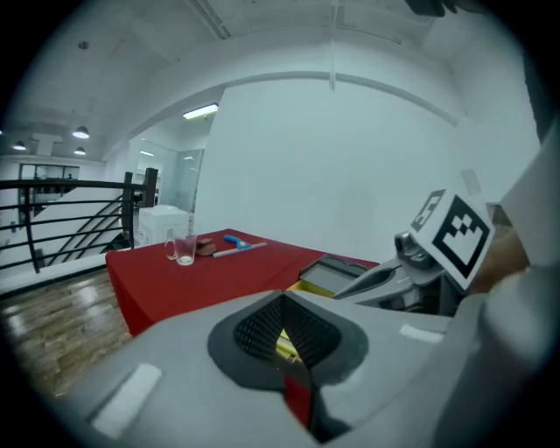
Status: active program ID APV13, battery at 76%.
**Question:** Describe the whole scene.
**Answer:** A gripper reaches toward a table covered with a red cloth, which holds a clear glass mug and a few other small items. Behind the table is a large white wall, and to the left are a dark railing and a wood-look floor.

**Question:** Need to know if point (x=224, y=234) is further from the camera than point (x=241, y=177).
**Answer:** no

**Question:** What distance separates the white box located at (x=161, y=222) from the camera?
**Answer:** 684 mm

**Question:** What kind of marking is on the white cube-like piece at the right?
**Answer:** A black and white square marker pattern

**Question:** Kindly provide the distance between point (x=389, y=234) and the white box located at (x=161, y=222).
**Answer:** 1553 mm

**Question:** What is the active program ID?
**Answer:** The active program ID is APV13.

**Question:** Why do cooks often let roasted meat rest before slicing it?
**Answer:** Resting helps the meat keep more of its juices when it is cut.

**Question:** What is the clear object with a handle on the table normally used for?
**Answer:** It is normally used for holding drinks.

